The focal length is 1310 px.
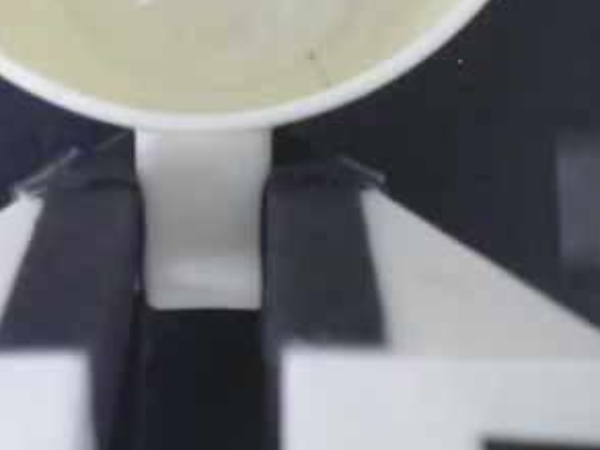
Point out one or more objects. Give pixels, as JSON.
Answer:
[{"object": "handle", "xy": [202, 216]}]

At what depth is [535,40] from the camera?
0.23 meters

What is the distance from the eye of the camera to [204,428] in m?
0.23

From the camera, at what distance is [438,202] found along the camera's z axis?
0.23m

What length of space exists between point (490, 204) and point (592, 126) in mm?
22

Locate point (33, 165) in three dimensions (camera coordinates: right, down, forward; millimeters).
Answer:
(-47, -11, 230)

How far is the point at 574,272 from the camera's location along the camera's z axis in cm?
23.4

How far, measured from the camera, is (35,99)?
0.23 metres

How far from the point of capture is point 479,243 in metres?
0.23

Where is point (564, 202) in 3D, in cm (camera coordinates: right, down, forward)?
(4.6, -0.4, 23.4)

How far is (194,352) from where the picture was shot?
232mm

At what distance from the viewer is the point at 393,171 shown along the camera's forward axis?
0.762 feet
